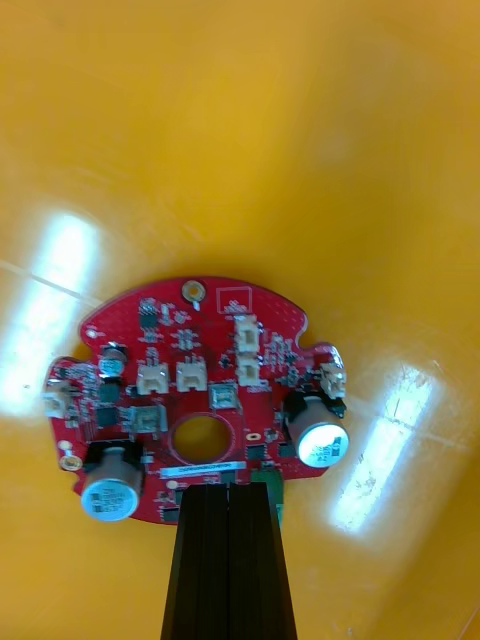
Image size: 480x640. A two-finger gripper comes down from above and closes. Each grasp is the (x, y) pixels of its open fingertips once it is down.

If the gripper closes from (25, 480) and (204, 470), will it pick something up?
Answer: Yes

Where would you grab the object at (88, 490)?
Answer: [[50, 476], [180, 462]]

